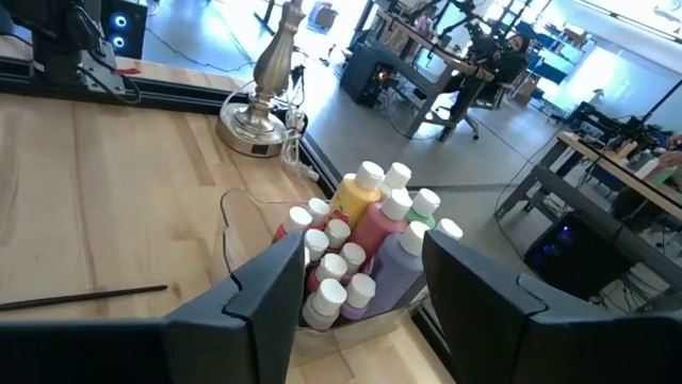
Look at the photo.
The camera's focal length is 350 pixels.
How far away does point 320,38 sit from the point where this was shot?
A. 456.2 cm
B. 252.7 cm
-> A.
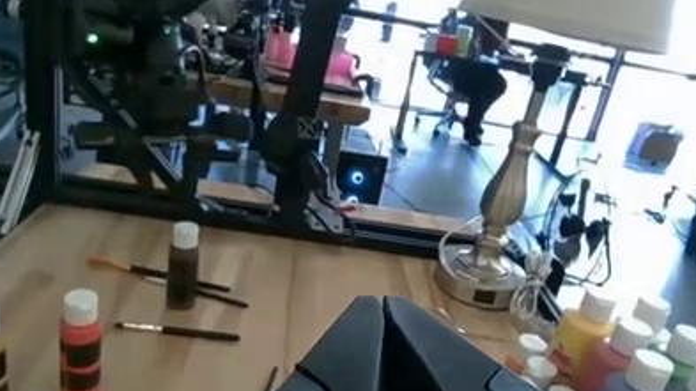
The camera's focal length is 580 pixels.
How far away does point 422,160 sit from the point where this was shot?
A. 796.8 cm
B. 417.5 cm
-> B.
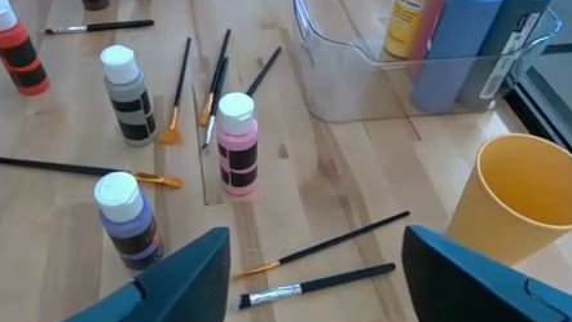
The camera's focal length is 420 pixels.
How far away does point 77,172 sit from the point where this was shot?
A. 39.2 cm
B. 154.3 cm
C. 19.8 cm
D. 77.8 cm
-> A.
